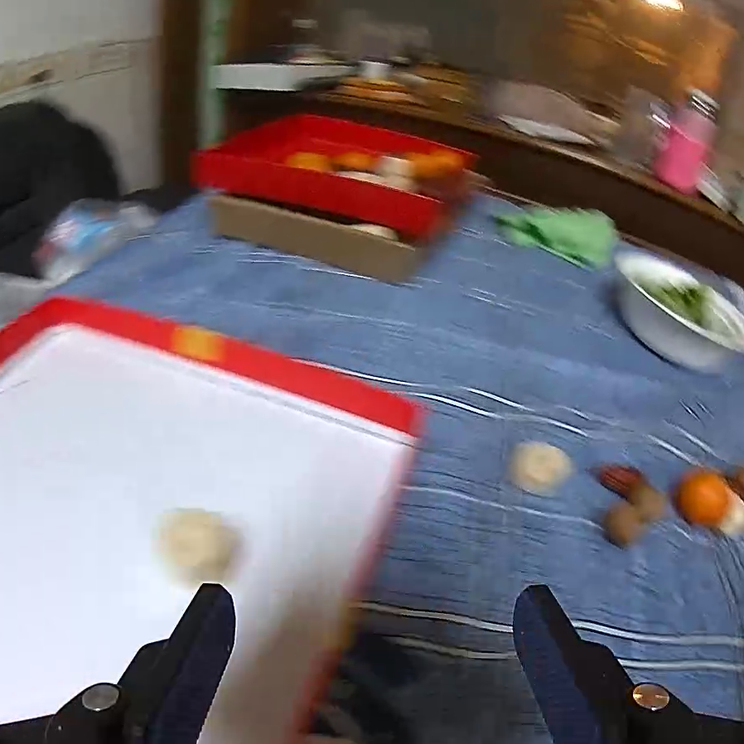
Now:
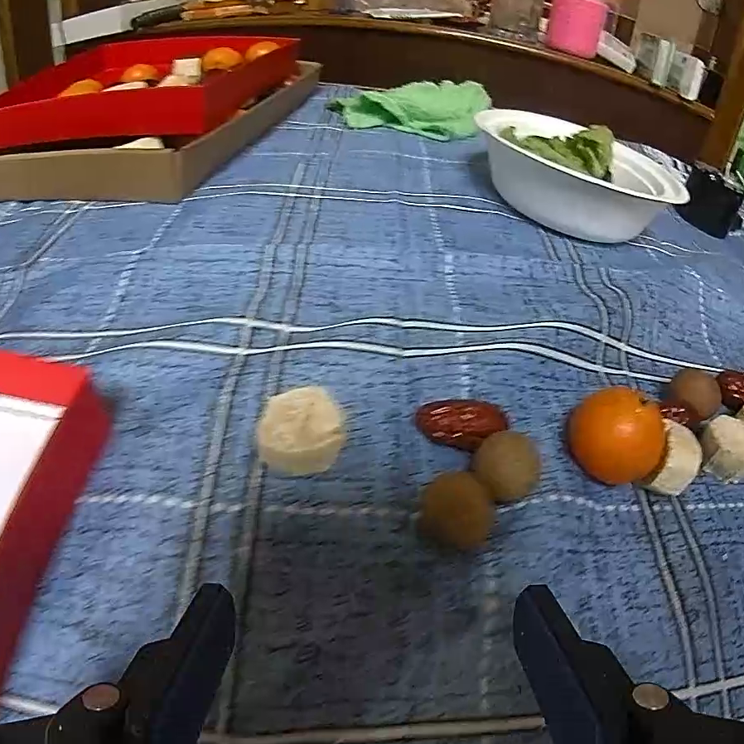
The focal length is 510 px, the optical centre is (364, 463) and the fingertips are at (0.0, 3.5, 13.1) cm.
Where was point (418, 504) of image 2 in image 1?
[600, 519]
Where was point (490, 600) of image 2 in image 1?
[639, 573]
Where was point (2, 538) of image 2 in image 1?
[381, 507]
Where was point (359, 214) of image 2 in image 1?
[540, 327]
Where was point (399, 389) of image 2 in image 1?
[583, 454]
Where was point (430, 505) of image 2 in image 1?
[613, 518]
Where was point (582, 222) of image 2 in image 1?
[683, 355]
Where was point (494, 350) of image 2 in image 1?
[633, 438]
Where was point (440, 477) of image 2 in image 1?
[618, 504]
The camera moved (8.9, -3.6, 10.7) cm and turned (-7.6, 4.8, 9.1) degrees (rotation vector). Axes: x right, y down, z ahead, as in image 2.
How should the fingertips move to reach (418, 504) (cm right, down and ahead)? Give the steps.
In image 1: (600, 519)
Lens distortion: too large to triangulate
Depth by eye ≈ 15.7 cm
Right of the camera = (x − centre x) × depth ÷ focal length = (418 − 364) × 15.7 ÷ 510 = 1.7 cm
Down from the camera = (y − centre y) × depth ÷ focal length = (504 − 463) × 15.7 ÷ 510 = 1.3 cm
From the fingertips = (right, down, depth) − fingertips = (1.7, 1.3, 15.7) − (0.0, 3.5, 13.1) = (1.7, -2.2, 2.6) cm
Would closing now pinch that exact spot? no
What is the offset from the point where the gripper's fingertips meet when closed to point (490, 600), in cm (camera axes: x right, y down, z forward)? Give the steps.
In image 1: (639, 573)
Lens distortion: significant, but it mostly cancels in the depth
Corrected for the turn = (639, 573) rotated by (7.6, -4.8, -9.1) degrees = (591, 462)
Shift in y = 462 − 600 = -138 px
Pixels from centre = 462 − 463 = -1 px
Depth = (focal length × move down − pixels from centre × move ahead) ÷ shift = (510 × (-3.6) − (-1) × 10.7) ÷ (-138) = (-1836 − (-10.7)) ÷ (-138) = -1825.3 ÷ (-138) = 13.2 cm
Right of the camera ≈ 3.4 cm
Down from the camera ≈ 3.7 cm
From the fingertips = (right, down, depth) − fingertips = (3.4, 3.7, 13.2) − (0.0, 3.5, 13.1) = (3.4, 0.2, 0.1) cm
Would closing now pinch that exact spot? maybe
